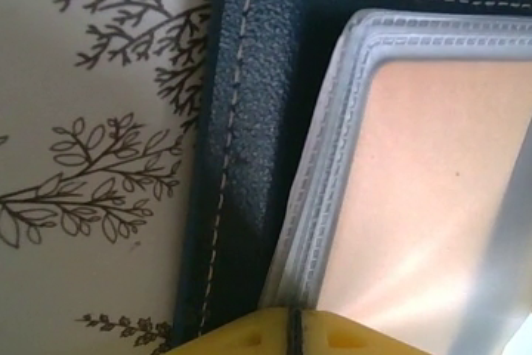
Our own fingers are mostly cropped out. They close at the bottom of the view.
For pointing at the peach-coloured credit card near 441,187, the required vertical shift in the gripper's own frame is up.
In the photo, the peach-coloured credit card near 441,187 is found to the right of the gripper.
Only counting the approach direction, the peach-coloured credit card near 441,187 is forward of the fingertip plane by 0.011 meters.
